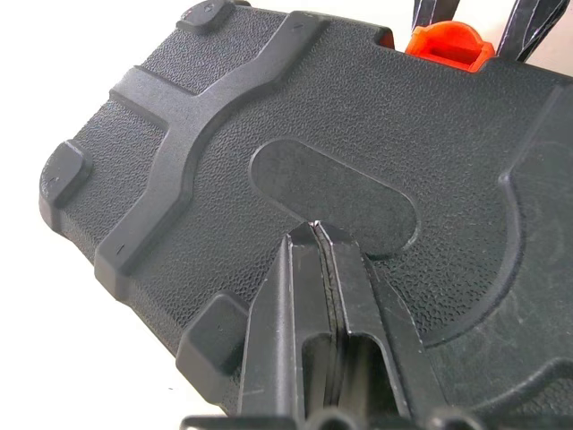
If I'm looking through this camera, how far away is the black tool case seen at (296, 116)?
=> Approximately 13.3 centimetres.
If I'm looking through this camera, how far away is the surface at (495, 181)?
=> Approximately 10.1 centimetres.
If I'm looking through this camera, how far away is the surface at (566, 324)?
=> Approximately 8.5 centimetres.
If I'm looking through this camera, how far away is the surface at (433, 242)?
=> Approximately 10.1 centimetres.
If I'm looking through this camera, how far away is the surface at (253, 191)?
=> Approximately 12.4 centimetres.
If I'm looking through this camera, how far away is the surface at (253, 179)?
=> Approximately 12.6 centimetres.
